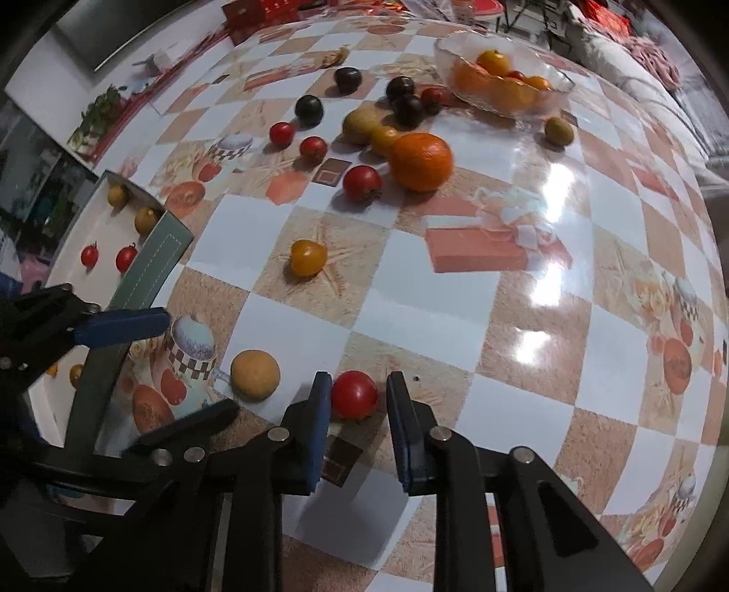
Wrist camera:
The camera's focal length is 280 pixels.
Input: Need to know the nearer one: the red tomato located at (354,394) or the small orange tomato located at (309,257).
Output: the red tomato
Input: Need to know the nearer one: the surface at (343,238) or the surface at (380,381).
Output: the surface at (380,381)
Input: Need to know the nearer one: the tan round fruit located at (254,375) or the surface at (320,327).
Output: the tan round fruit located at (254,375)
Input: Need to know the nearer one: the surface at (222,143) or the surface at (462,246).
Output: the surface at (462,246)
Input: Give the depth of the surface at (523,146) relative to the camera.
Output: 162 mm
